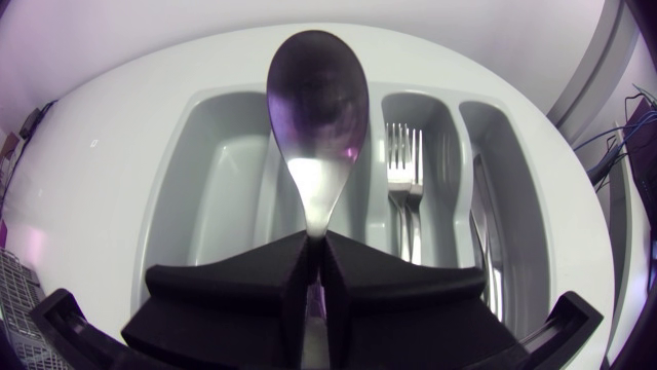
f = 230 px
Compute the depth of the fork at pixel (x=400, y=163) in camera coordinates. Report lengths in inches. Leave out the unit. 7.1
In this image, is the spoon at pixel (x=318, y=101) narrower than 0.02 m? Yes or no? No.
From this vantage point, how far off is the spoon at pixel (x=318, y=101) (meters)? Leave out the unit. 0.078
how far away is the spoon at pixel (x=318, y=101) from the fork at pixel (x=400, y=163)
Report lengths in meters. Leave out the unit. 0.123
